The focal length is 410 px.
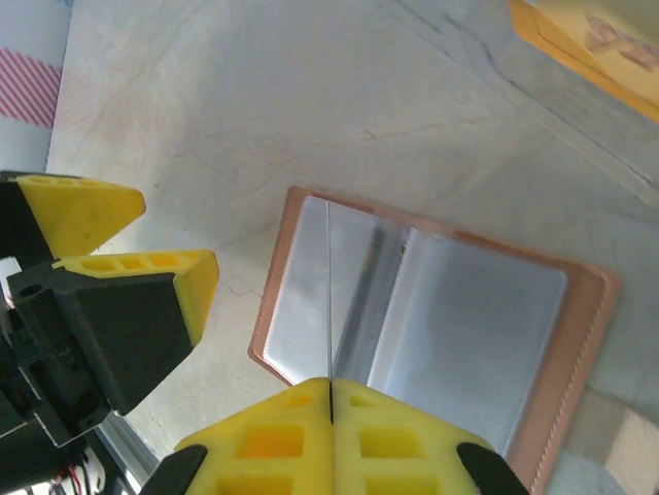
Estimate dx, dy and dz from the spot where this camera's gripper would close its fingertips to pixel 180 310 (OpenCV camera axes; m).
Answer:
(-0.056, -0.011, 0.061)

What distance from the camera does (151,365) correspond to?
15.2 cm

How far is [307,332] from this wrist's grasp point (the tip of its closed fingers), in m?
0.129

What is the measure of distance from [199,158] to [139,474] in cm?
25.8

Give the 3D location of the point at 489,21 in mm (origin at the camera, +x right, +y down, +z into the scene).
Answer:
(69, -96, 168)

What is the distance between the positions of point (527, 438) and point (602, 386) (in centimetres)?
3.3

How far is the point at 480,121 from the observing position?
0.168 meters

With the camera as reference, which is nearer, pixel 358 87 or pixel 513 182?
pixel 513 182

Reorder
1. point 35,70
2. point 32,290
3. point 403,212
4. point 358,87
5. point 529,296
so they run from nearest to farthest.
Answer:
1. point 32,290
2. point 529,296
3. point 403,212
4. point 358,87
5. point 35,70

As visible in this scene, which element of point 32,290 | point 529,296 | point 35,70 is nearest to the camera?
point 32,290

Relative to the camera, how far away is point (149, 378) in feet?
0.504

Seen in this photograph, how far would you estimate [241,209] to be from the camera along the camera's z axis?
26.6 centimetres

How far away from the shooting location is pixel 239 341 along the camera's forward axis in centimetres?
25.7

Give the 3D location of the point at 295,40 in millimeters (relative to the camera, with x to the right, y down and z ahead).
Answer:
(-18, -127, 245)

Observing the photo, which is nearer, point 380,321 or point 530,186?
point 530,186

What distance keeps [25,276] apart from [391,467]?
0.433ft

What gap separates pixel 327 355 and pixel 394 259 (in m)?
0.062

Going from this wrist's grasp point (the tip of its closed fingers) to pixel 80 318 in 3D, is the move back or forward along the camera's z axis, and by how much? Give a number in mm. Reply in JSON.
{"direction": "forward", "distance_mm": 35}

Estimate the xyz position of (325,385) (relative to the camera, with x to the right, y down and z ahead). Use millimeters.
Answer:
(0, 29, 86)

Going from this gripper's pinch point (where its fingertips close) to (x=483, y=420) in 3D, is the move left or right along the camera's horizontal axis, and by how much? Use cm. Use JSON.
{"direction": "right", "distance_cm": 6.1}

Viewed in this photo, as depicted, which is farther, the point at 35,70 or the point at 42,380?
the point at 35,70

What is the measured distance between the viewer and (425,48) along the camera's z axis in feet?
0.614

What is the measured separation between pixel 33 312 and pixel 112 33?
424mm

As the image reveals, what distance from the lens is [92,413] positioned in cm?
14.9

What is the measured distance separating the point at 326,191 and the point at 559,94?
0.376ft

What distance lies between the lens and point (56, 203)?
21.9 cm

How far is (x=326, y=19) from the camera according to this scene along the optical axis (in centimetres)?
23.0
